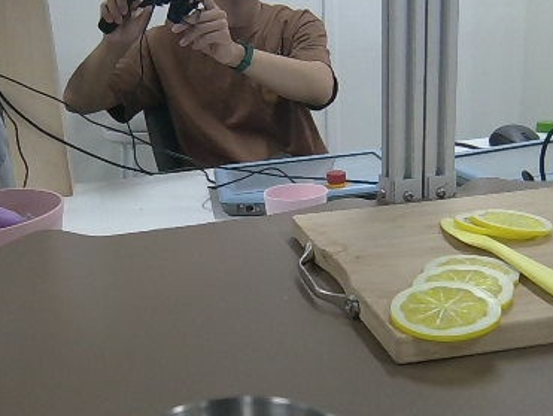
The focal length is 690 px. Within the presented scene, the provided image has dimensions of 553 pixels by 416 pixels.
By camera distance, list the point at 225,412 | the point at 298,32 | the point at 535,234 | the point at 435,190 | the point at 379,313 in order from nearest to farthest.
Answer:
the point at 225,412, the point at 379,313, the point at 535,234, the point at 435,190, the point at 298,32

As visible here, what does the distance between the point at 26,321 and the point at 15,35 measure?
2.596 ft

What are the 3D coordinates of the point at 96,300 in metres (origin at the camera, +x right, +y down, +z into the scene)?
(-0.127, 0.065, 0.480)

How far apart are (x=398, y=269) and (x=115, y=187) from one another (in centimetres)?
84.9

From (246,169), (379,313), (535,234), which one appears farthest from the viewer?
(246,169)

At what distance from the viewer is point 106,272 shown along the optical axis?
20.87 inches

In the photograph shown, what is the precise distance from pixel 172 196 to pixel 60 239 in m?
0.541

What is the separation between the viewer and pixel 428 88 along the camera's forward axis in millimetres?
629

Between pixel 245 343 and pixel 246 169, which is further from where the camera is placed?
pixel 246 169

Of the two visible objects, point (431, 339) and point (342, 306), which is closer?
point (431, 339)

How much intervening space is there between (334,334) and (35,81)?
887 mm

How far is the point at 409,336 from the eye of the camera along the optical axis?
36.8cm

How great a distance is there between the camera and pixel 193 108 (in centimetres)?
158.8

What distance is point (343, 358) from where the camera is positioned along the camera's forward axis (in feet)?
1.261

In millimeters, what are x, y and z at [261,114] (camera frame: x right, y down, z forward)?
(-35, -214, 1592)

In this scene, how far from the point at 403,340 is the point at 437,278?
68 millimetres

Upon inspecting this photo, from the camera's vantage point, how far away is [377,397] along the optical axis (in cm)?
34.5

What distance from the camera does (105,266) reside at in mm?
545

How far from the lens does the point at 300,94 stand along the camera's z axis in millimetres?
1462

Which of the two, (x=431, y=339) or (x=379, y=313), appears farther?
(x=379, y=313)

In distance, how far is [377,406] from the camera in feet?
1.107

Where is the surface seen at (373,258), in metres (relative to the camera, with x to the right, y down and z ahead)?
(0.066, 0.035, 0.479)

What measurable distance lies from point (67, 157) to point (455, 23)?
75.2 cm
